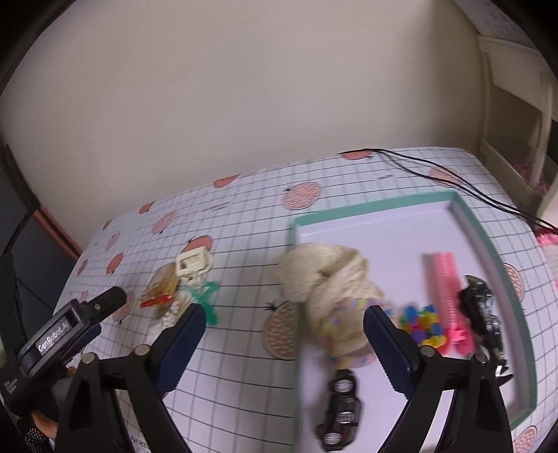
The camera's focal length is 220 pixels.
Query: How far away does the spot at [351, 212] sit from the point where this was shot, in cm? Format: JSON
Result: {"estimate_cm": 25.6}
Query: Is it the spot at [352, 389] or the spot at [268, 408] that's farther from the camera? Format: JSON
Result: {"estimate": "spot at [268, 408]"}
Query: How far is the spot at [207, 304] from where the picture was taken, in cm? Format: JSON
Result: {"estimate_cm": 24.0}
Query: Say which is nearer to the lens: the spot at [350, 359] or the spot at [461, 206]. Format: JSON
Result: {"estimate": "spot at [350, 359]"}
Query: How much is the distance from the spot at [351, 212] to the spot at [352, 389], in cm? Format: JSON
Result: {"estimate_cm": 20.0}
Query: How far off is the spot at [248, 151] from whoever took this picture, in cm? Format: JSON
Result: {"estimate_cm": 45.1}
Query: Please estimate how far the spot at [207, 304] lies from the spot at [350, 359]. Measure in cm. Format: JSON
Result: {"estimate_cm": 17.3}
